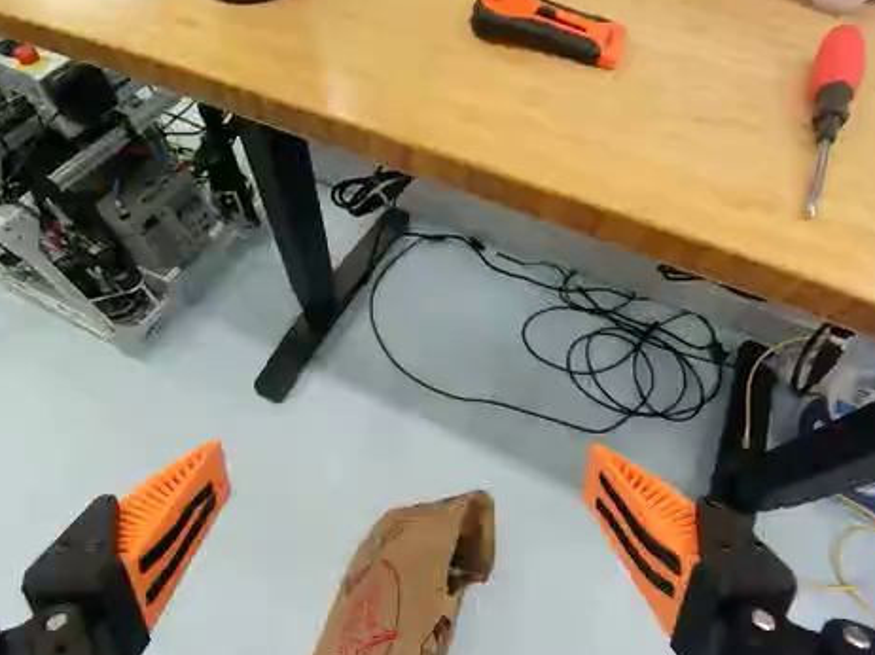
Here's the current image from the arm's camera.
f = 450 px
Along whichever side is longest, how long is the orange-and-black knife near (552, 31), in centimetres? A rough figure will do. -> about 10cm
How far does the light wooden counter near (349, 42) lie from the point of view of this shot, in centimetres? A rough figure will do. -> about 30cm
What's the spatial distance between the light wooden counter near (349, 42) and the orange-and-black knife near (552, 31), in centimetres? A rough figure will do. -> about 13cm
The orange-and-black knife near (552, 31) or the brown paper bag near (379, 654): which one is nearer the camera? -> the orange-and-black knife
